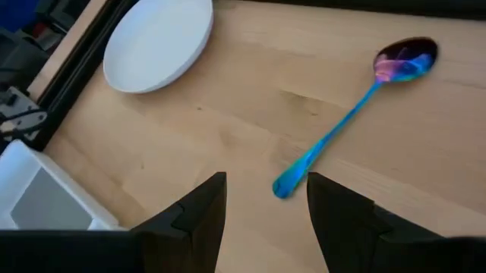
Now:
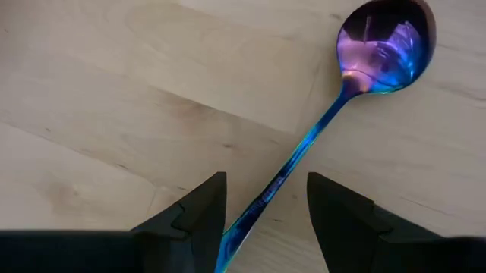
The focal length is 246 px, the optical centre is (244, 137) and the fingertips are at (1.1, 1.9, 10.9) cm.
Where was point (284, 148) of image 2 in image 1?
[342, 114]
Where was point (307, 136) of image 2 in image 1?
[355, 107]
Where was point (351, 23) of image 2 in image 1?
[382, 52]
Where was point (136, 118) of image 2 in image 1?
[266, 102]
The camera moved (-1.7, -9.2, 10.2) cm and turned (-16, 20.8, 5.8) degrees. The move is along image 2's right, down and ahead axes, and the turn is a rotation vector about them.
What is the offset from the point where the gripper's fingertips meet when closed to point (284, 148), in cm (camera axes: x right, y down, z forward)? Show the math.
Same point in image 1: (342, 114)
Lens distortion: small
Corrected for the turn = (342, 114) rotated by (16, -20.8, -5.8) degrees = (245, 39)
Shift in y = 39 − 148 = -109 px
Pixels from centre = 39 − 137 = -98 px
Depth = (focal length × move down − pixels from centre × move ahead) / shift = (246 × (-9.2) − (-98) × 10.2) / (-109) = (-2263.2 − (-999.6)) / (-109) = -1263.6 / (-109) = 11.6 cm
Right of the camera = (x − centre x) × depth / focal length = (284 − 244) × 11.6 / 246 = 1.9 cm
Down from the camera = (y − centre y) × depth / focal length = (148 − 137) × 11.6 / 246 = 0.5 cm
From the fingertips = (right, down, depth) − fingertips = (1.9, 0.5, 11.6) − (1.1, 1.9, 10.9) = (0.8, -1.4, 0.7) cm
Between the fingers? maybe
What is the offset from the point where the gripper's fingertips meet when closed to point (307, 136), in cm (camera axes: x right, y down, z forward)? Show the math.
Same point in image 1: (355, 107)
Lens distortion: small
Corrected for the turn = (355, 107) rotated by (16, -20.8, -5.8) degrees = (256, 32)
Shift in y = 32 − 136 = -104 px
Pixels from centre = 32 − 137 = -105 px
Depth = (focal length × move down − pixels from centre × move ahead) / shift = (246 × (-9.2) − (-105) × 10.2) / (-104) = (-2263.2 − (-1071)) / (-104) = -1192.2 / (-104) = 11.5 cm
Right of the camera = (x − centre x) × depth / focal length = (307 − 244) × 11.5 / 246 = 2.9 cm
Down from the camera = (y − centre y) × depth / focal length = (136 − 137) × 11.5 / 246 = 0.0 cm
From the fingertips = (right, down, depth) − fingertips = (2.9, 0.0, 11.5) − (1.1, 1.9, 10.9) = (1.8, -1.9, 0.6) cm
Between the fingers? maybe
